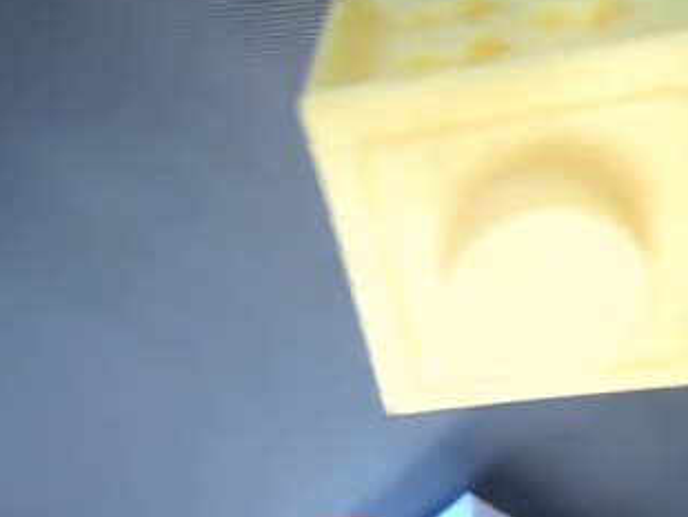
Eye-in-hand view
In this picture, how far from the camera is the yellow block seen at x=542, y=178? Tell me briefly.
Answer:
About 0.096 m.
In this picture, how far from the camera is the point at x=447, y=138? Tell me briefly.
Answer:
About 0.095 m.
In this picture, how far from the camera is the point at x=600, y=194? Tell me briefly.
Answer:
About 0.096 m.
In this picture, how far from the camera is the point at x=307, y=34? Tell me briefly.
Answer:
About 0.149 m.
